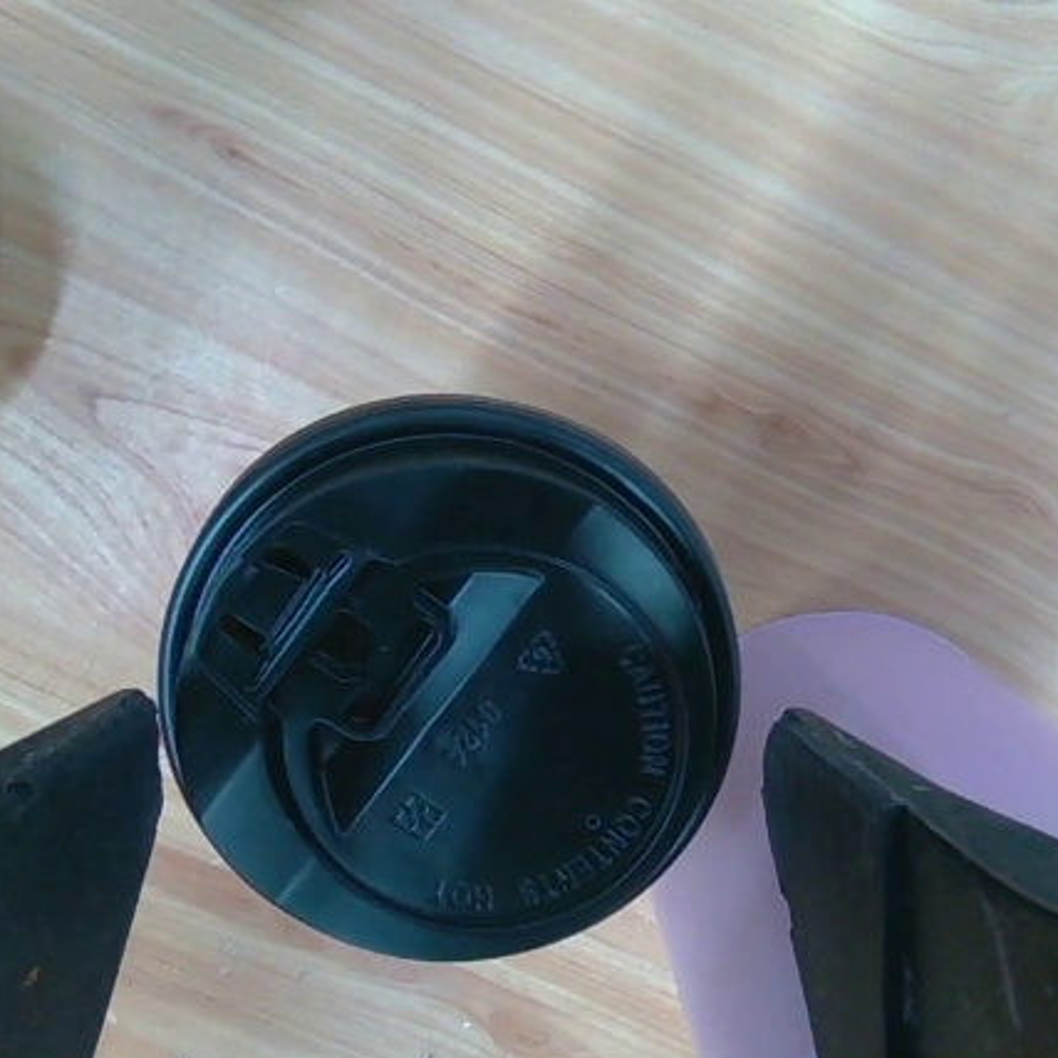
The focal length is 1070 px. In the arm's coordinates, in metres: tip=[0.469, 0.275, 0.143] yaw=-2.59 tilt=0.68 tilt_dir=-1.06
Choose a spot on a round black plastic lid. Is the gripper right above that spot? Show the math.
Round black plastic lid: at (449, 650)
Going straight down, the gripper lands at: (460, 708)
Gap right in the image: about -0.002 m
Gap up in the image: about 0.008 m
Image right, in the arm's axes = (cos(yaw), sin(yaw)) = (cos(-2.59), sin(-2.59)) = (-0.852, -0.524)
Image up, in the arm's axes = (-sin(yaw), cos(yaw)) = (0.524, -0.852)
Move = gap right * image right + gap up * image up = -0.002 * (-0.852, -0.524) + 0.008 * (0.524, -0.852) = (0.006, -0.006) m
New position = tip + move = (0.469, 0.275) + (0.006, -0.006) = (0.475, 0.269) m
Length of the move = sqrt(0.006^2 + (-0.006)^2) = 0.008 m
Lined up (within 0.02 m)? 0.008 < 0.02, so yes
